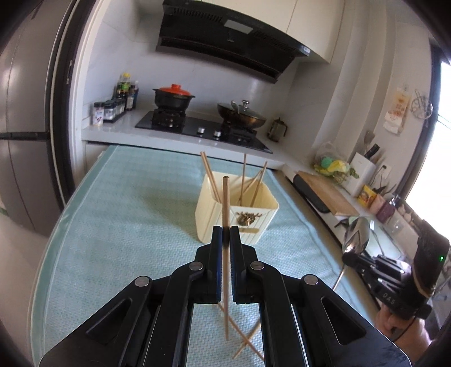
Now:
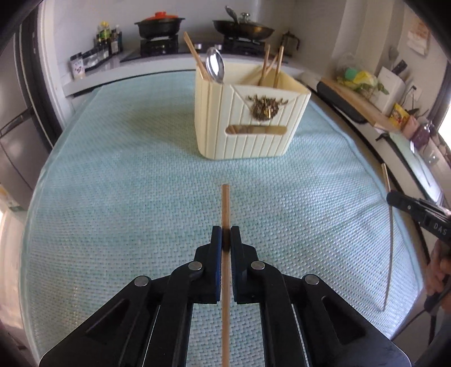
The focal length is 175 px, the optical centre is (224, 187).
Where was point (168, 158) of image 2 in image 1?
[177, 238]
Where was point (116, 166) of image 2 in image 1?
[137, 235]
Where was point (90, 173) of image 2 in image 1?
[115, 235]
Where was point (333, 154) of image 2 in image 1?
[294, 242]
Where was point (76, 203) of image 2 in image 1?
[104, 255]
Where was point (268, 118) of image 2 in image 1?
[247, 225]
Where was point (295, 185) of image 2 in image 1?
hidden
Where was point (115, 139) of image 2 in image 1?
[134, 211]
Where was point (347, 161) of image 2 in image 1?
[306, 246]
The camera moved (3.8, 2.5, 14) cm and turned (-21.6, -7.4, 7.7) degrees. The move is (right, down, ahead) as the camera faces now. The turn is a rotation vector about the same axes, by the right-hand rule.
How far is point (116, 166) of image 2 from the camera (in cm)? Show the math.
Same point in image 1: (137, 235)
Lens distortion: too large to triangulate
Estimated depth ≈ 24.7 cm
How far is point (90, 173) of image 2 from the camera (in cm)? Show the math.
Same point in image 1: (115, 235)
Lens distortion: too large to triangulate
Estimated depth ≈ 23.1 cm
